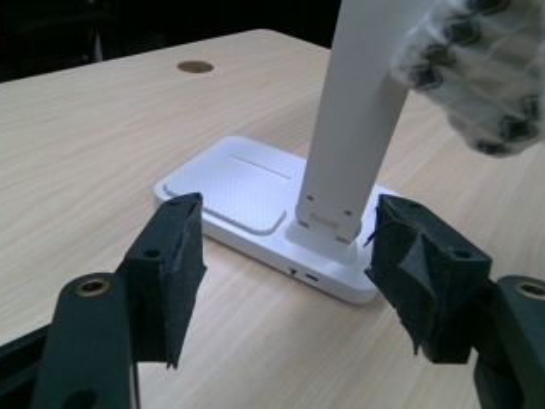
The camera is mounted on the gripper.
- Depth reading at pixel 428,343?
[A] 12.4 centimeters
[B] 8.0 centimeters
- B
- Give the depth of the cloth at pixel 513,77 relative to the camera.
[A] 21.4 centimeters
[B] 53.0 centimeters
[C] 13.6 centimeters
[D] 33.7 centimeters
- C
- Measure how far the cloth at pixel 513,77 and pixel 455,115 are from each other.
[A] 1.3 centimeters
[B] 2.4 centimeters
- B
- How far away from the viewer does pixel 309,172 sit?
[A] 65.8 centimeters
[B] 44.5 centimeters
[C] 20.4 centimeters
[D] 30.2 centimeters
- C
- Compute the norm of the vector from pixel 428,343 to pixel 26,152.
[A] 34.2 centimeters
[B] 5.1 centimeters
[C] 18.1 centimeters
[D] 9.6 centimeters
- A
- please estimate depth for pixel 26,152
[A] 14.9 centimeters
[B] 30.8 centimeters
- B
